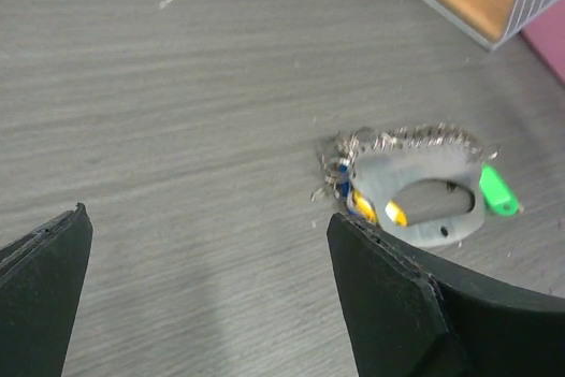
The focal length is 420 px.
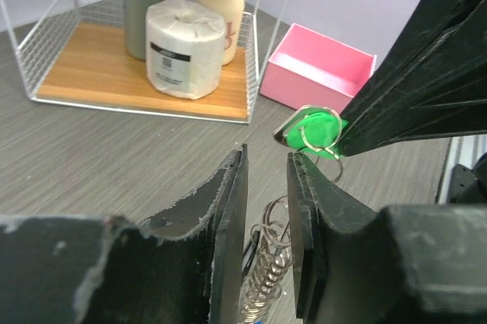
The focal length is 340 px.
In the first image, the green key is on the right.
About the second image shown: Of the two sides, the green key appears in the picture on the right.
